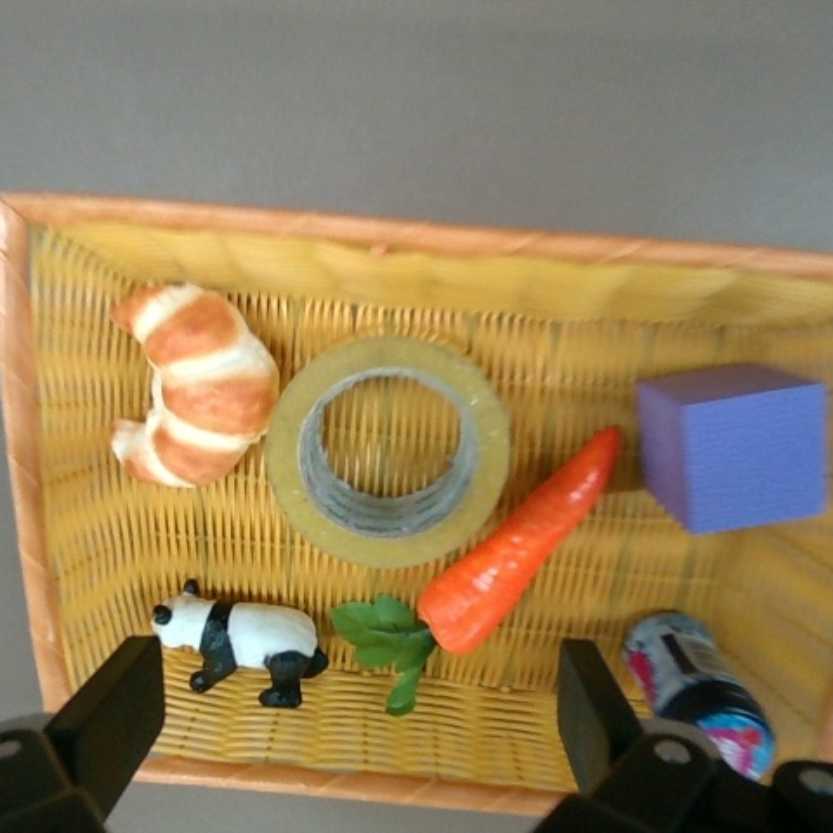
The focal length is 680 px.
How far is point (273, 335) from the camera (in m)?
0.346
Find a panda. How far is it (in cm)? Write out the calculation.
Position in the image: (242, 634)
Edges: (151, 625), (321, 670)
Apparent size = √((321 − 151)² + (670 − 625)²) = 176 px
Physical size ≈ 9.5 cm
Distance from the camera = focal length × physical size / apparent size = 680 × 9.5 / 176 = 36.7 cm
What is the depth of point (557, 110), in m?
0.320
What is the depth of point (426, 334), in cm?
34.3
